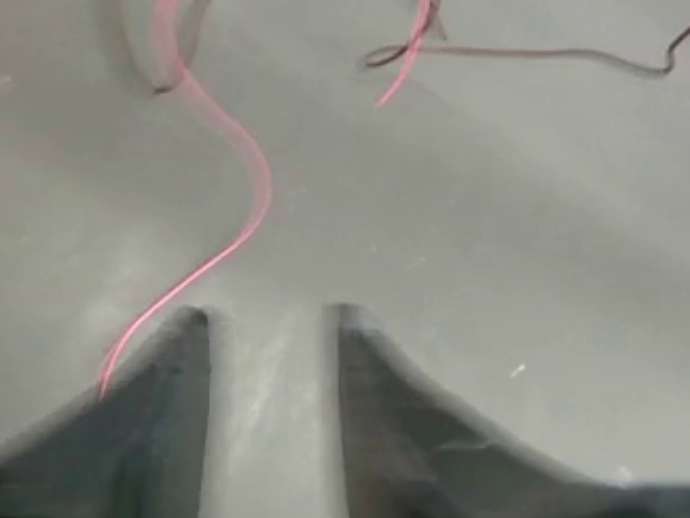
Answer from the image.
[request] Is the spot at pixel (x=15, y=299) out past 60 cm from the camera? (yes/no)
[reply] no
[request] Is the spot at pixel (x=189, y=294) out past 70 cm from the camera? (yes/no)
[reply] no
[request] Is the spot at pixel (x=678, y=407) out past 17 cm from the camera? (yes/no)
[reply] yes
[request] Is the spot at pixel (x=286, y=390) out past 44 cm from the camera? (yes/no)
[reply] no
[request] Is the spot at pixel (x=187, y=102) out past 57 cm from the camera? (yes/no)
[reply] no
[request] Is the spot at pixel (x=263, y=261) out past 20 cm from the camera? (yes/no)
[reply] yes
